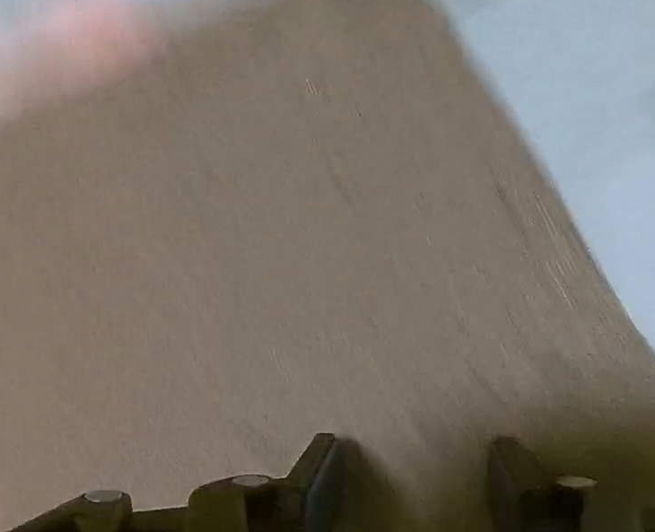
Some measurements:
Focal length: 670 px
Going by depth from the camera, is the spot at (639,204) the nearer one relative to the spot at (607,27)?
yes
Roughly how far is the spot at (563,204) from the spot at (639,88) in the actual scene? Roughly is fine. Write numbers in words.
seven centimetres
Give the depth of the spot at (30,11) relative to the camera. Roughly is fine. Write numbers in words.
thirty centimetres
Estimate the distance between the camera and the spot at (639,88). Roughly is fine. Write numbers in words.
twenty-two centimetres
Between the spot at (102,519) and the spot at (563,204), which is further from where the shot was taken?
the spot at (563,204)
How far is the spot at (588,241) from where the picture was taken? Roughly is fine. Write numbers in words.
eighteen centimetres
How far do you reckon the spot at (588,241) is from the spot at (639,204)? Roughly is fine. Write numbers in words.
two centimetres
